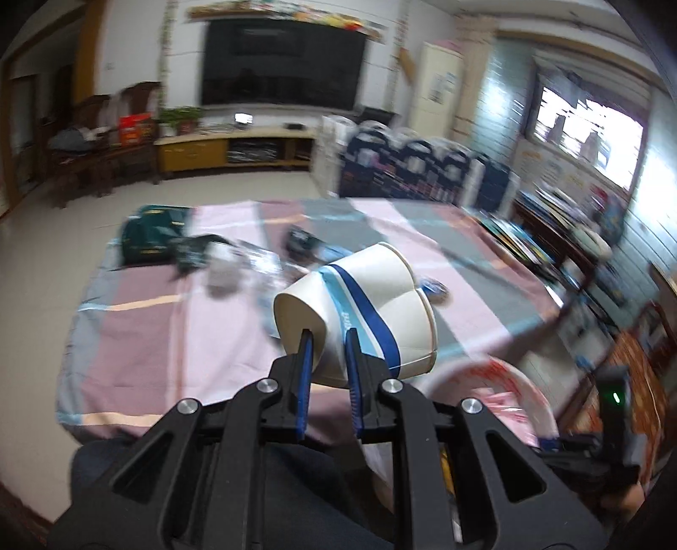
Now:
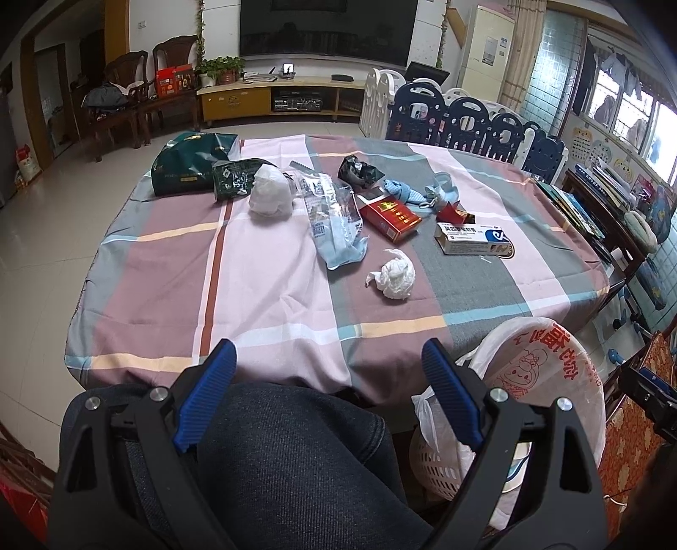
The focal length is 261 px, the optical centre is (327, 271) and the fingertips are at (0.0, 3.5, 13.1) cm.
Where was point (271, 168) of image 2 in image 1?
[222, 247]
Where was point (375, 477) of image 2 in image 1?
[337, 512]
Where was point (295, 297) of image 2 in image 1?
[247, 363]
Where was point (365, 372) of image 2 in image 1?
[312, 421]
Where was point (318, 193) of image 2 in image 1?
[263, 270]
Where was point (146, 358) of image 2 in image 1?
[130, 416]
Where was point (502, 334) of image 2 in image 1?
[436, 378]
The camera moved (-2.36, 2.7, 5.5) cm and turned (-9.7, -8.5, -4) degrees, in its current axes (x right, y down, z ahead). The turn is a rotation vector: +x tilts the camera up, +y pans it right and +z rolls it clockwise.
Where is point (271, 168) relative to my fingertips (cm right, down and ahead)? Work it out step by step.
In image 1: (222, 247)
Lens distortion: too large to triangulate
Depth by eye ≈ 32.2 cm
Right of the camera ≈ -7.5 cm
Down from the camera ≈ -13.7 cm
From the fingertips = (right, down, depth) − fingertips = (-7.5, -13.7, 32.2) − (0.0, 3.5, 13.1) = (-7.5, -17.2, 19.1) cm
Between the fingers? no
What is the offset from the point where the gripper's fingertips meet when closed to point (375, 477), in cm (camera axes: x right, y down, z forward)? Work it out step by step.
In image 1: (337, 512)
Lens distortion: too large to triangulate
Depth by eye ≈ 14.1 cm
Right of the camera ≈ 3.4 cm
Down from the camera ≈ 14.8 cm
From the fingertips = (right, down, depth) − fingertips = (3.4, 14.8, 14.1) − (0.0, 3.5, 13.1) = (3.4, 11.3, 1.0) cm
Between the fingers? no
